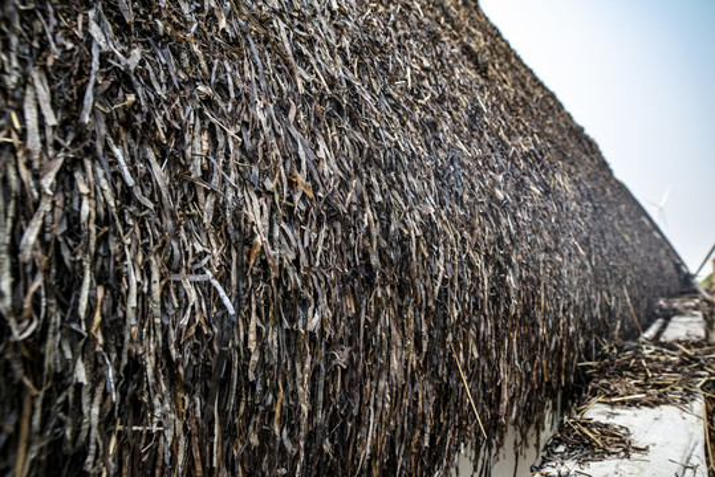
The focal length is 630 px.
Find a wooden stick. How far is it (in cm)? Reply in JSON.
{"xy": [468, 392], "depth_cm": 123.0}
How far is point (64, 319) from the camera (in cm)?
71.4
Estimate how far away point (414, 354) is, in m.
1.10
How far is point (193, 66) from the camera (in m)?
0.89
